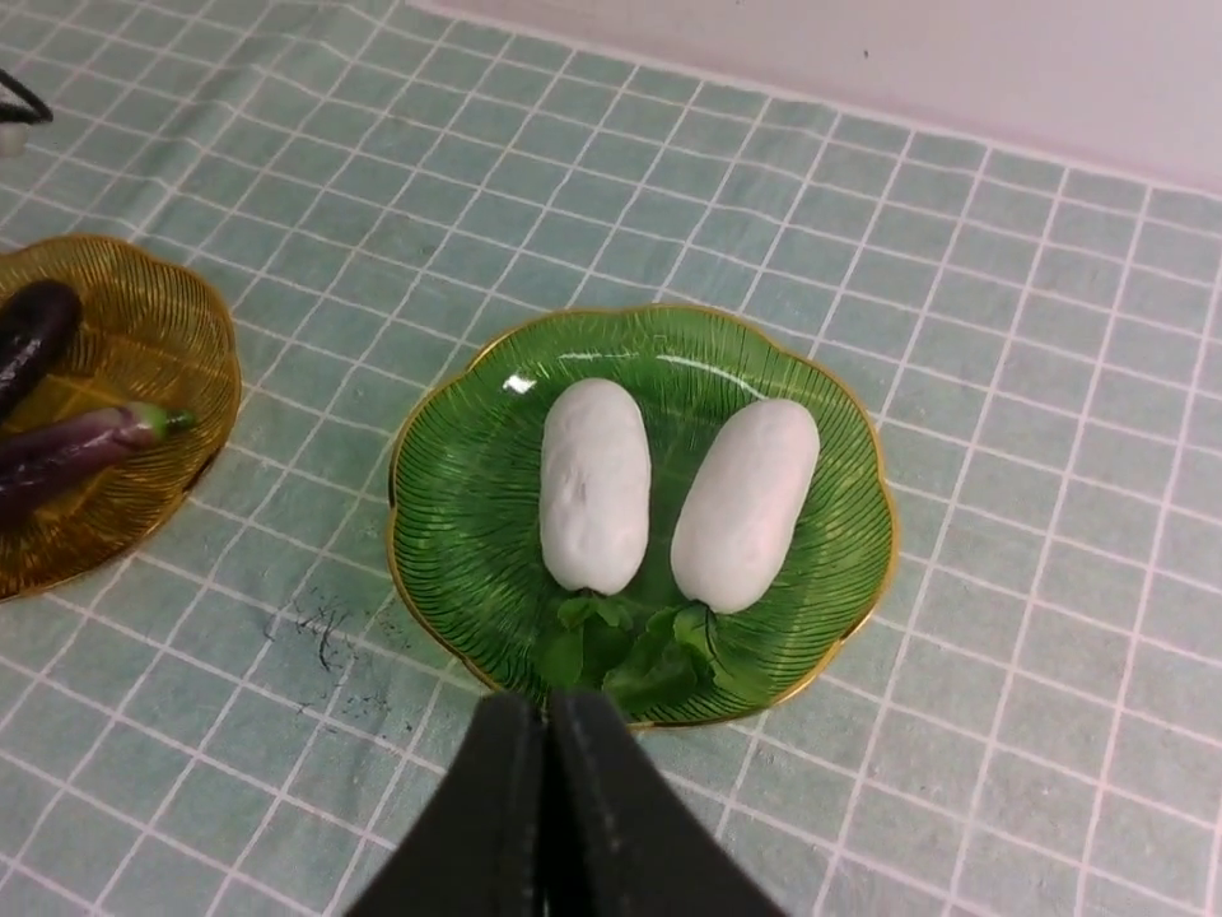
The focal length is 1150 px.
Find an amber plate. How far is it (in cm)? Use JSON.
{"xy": [150, 352], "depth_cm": 69.3}
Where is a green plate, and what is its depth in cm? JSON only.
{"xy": [688, 664], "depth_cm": 52.4}
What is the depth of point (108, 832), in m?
0.540
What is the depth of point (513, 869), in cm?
8.3
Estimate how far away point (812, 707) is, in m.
0.543
